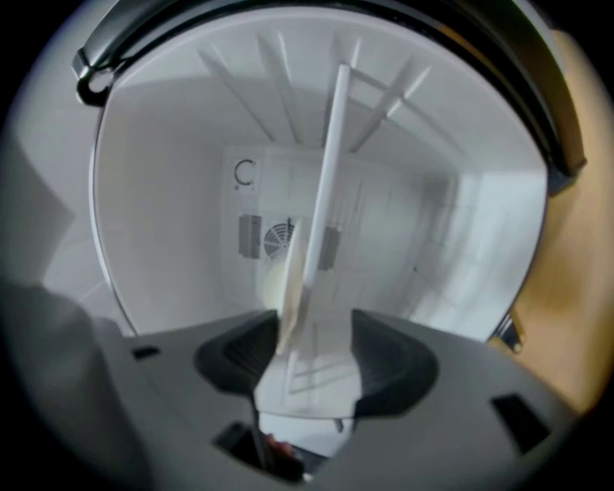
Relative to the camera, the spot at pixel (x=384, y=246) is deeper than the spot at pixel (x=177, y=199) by 0.110m.
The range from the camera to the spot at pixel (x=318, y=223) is 0.089m.
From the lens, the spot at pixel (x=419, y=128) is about 0.088m away.
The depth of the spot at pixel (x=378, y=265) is 0.267m.
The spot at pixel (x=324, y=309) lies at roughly 0.305m from the camera.
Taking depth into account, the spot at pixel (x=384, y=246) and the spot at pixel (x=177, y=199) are 0.339m apart.
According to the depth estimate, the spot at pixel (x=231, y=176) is 0.229m from the camera.
